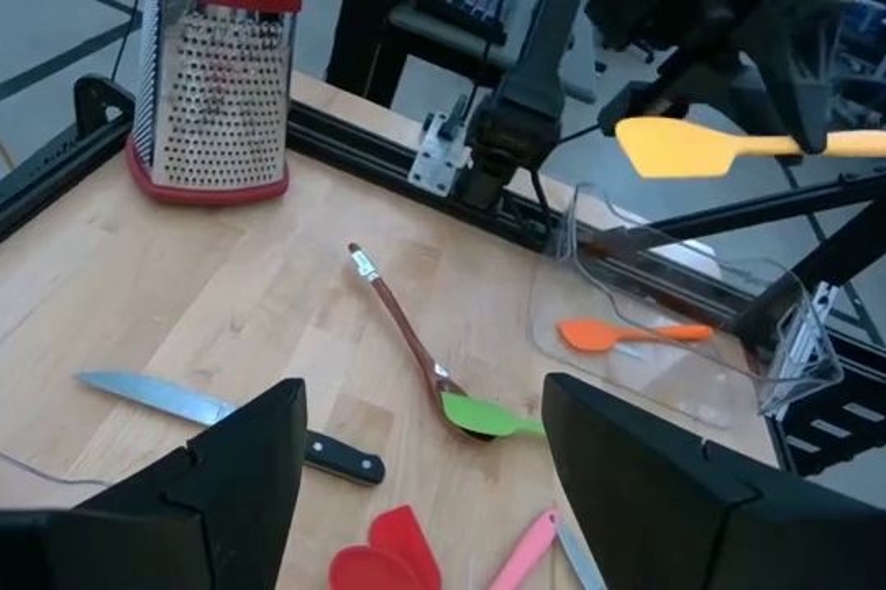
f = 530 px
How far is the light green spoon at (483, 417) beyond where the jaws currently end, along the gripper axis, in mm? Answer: 271 millimeters
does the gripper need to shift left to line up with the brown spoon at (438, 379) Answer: no
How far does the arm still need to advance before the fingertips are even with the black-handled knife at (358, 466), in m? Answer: 0.212 meters
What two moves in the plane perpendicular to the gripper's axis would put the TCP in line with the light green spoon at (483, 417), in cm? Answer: 7.8 centimeters right, 17.7 centimeters down
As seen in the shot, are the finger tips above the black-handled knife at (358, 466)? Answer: yes
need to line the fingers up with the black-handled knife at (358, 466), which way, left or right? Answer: left
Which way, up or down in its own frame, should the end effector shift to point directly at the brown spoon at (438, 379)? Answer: down
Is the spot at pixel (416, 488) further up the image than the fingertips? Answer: no
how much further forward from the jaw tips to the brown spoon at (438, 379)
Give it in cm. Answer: 29.8 centimeters
